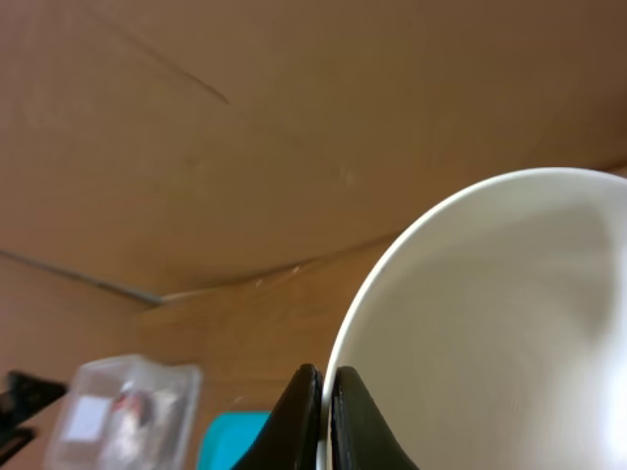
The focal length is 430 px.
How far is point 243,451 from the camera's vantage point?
1.792ft

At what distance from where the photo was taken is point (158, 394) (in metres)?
0.736

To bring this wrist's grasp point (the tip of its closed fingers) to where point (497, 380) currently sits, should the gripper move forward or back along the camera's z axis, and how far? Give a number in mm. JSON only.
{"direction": "forward", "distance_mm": 35}

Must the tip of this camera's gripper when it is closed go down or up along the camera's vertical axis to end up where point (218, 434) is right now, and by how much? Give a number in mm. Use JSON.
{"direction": "down", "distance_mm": 244}

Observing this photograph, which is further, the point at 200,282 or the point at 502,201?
the point at 200,282

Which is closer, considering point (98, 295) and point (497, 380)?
point (497, 380)

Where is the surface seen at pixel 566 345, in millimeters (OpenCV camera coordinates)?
(78, 34, 127)

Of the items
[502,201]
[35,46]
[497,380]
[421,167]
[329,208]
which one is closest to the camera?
[502,201]

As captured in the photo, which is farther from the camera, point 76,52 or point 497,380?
point 76,52

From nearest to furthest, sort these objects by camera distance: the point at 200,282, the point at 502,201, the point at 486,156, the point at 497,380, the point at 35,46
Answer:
the point at 502,201
the point at 497,380
the point at 35,46
the point at 486,156
the point at 200,282

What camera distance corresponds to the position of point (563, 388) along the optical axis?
0.127 m

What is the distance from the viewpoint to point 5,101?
0.364 meters

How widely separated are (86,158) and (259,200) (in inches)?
7.00

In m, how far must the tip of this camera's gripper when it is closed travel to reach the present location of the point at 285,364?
0.484

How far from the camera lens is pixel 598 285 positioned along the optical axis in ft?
0.390

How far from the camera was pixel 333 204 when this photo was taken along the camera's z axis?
1.499 ft

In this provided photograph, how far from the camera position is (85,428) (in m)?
0.871

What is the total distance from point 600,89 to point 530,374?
246 mm

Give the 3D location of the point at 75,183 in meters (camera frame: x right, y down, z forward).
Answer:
(-0.268, -0.058, 0.482)

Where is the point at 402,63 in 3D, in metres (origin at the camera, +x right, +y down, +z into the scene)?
(0.061, -0.116, 0.284)

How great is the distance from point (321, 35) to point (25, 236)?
2.033 ft

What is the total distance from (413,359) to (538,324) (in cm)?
4.1

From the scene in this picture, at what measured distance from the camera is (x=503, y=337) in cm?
12.9

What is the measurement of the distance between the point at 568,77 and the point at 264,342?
1.603 feet

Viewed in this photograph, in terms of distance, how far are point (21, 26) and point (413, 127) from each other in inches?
11.37

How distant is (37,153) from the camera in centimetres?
43.3

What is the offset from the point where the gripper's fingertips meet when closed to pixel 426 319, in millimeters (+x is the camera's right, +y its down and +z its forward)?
(31, -10, 30)
